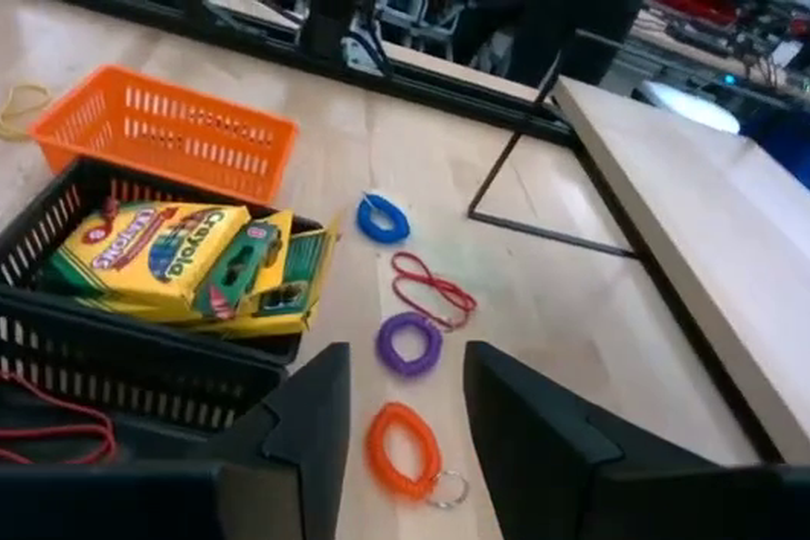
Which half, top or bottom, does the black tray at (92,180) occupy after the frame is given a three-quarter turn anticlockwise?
top

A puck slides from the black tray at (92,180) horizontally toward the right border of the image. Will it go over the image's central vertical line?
yes

